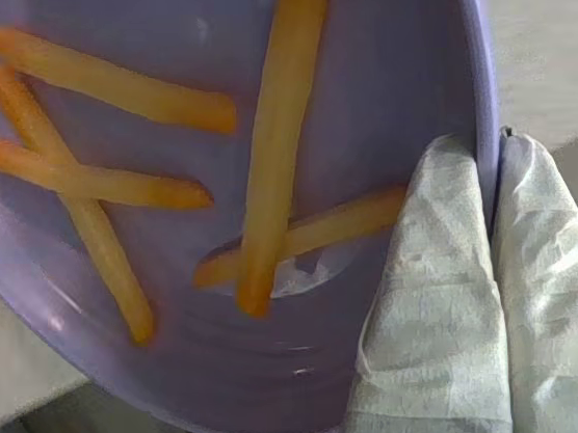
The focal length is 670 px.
What is the distance between the camera and the point at <196, 34>? [millimetres] No need to be exact.
194 millimetres
Could you estimate how far the point at <217, 52> is from the camera? [millimetres] No need to be exact.
193 millimetres
For this image, is the point at <157, 151> less than 500 millimetres away from the camera? (Y/N)
Y
